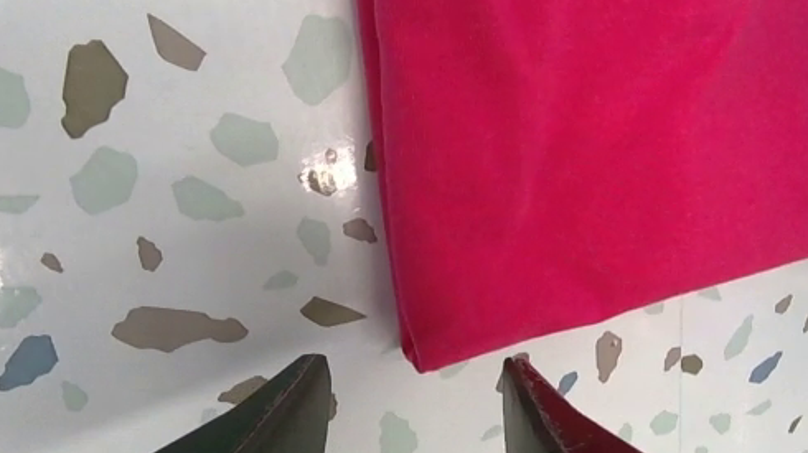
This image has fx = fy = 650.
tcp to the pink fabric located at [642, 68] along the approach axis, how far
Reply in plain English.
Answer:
Depth-wise, along the approach, the pink fabric lies in front of the fingers by 8.2 centimetres.
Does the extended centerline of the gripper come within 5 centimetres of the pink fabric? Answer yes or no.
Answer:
no
